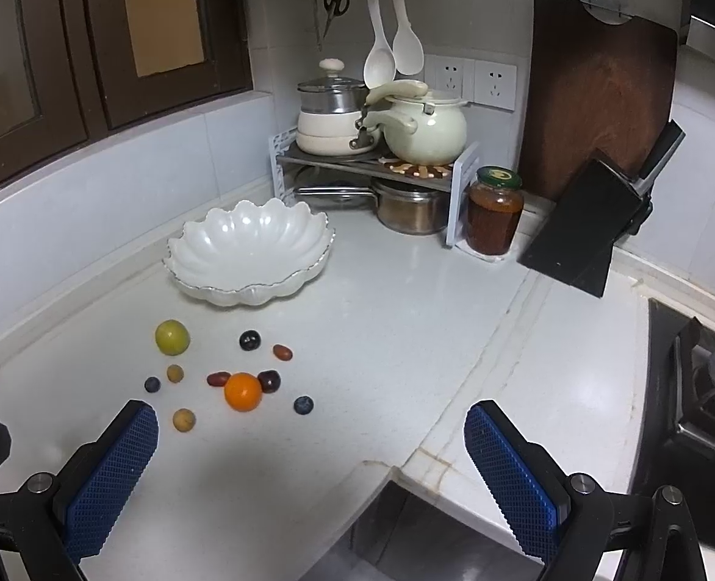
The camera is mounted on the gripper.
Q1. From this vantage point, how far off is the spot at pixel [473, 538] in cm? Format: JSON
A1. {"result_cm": 37.8}

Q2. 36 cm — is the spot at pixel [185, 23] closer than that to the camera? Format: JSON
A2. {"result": false}

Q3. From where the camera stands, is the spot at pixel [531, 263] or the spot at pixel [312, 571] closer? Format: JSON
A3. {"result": "spot at pixel [312, 571]"}

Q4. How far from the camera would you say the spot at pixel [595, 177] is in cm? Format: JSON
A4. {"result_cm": 47.4}

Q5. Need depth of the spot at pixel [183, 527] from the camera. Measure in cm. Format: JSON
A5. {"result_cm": 28.8}

